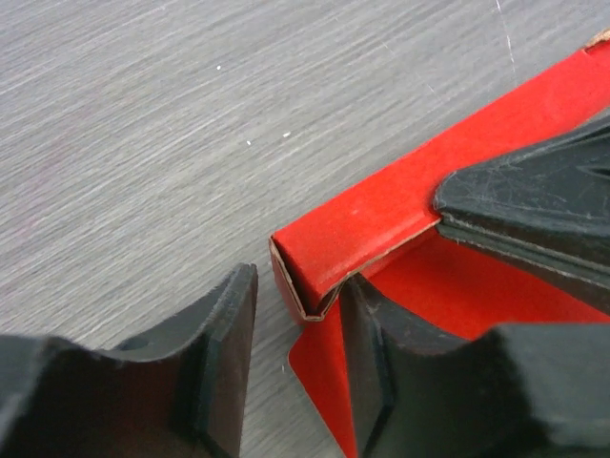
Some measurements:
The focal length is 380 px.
> Camera-to-point (71, 185) range, in inches?
7.8
> Can you tell how far point (181, 22) is from the camera, in inches?
9.4
> Could you estimate how far point (490, 260) is from the camera, in inches?
7.1
> please estimate depth for point (384, 105)
Use inches.
8.5
> Depth to point (245, 209), please. Use inches.
7.6
> point (235, 279) vs point (574, 338), which is further away
point (235, 279)
> How far off is point (235, 279) from point (71, 185), in inches?
5.1
